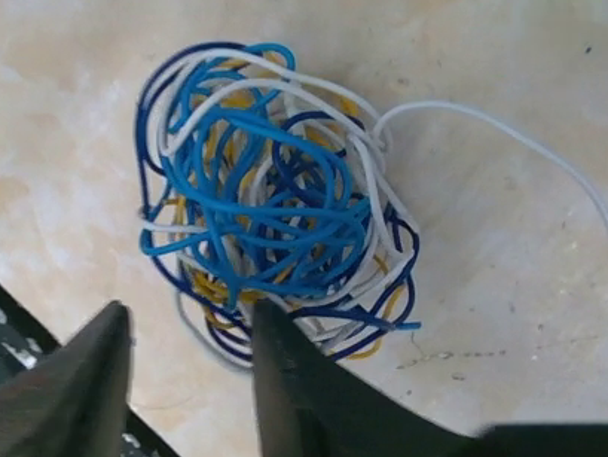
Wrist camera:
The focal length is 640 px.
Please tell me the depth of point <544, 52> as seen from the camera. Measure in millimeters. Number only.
186

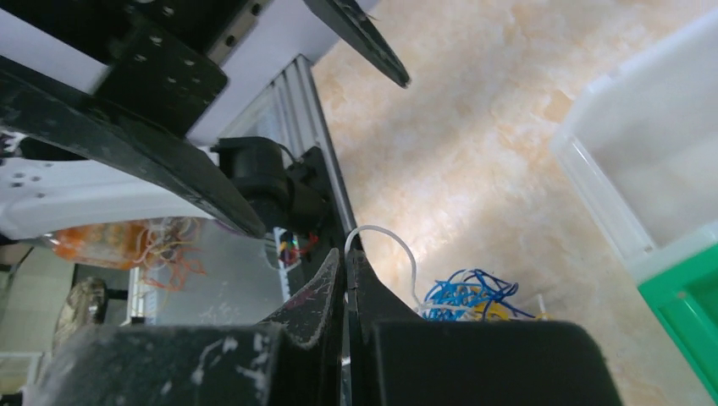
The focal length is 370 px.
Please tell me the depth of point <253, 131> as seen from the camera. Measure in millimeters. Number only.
651

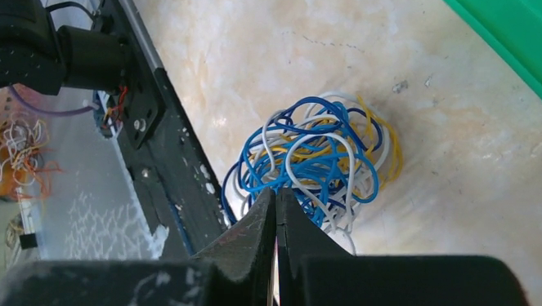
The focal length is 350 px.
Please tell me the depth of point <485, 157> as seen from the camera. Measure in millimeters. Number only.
158

